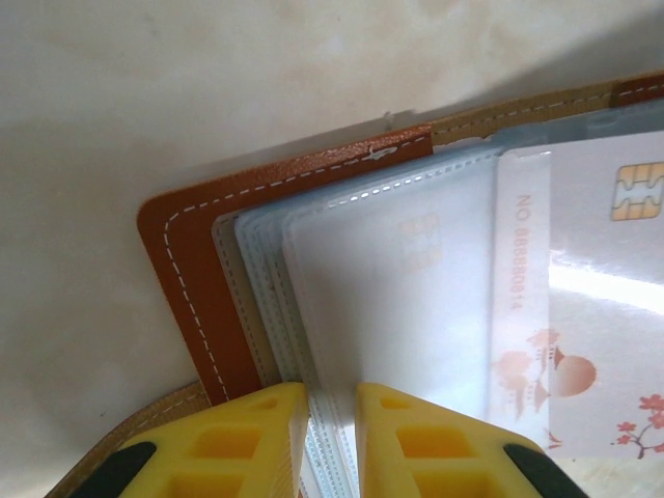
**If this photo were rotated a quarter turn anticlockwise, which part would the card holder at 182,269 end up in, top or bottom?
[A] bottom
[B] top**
A

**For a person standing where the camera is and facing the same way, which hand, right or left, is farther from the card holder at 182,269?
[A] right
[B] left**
A

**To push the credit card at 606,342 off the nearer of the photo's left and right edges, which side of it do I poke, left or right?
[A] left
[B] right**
A

